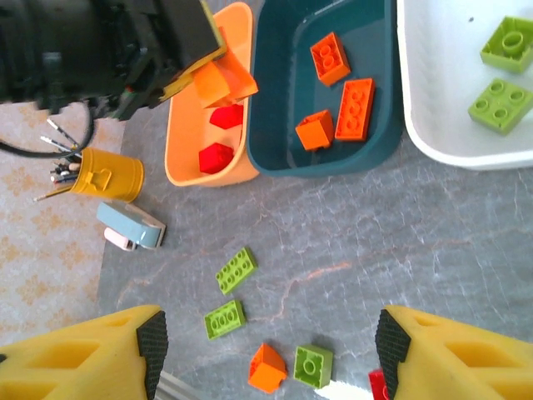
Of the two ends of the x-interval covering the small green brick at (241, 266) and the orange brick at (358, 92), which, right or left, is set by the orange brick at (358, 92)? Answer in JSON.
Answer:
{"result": "right"}
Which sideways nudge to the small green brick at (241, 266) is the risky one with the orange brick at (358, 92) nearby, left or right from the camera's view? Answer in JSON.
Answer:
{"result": "right"}
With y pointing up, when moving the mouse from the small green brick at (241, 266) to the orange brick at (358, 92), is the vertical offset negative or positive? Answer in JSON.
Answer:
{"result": "positive"}
